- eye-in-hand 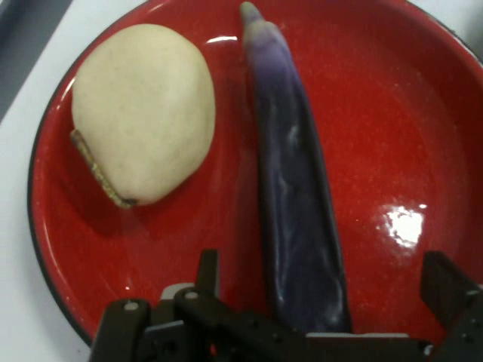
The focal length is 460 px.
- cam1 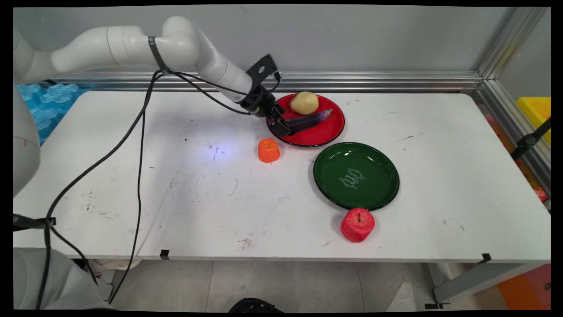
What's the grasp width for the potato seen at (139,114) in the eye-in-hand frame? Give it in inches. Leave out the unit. 2.9
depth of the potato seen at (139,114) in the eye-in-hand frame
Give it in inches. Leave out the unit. 8.1
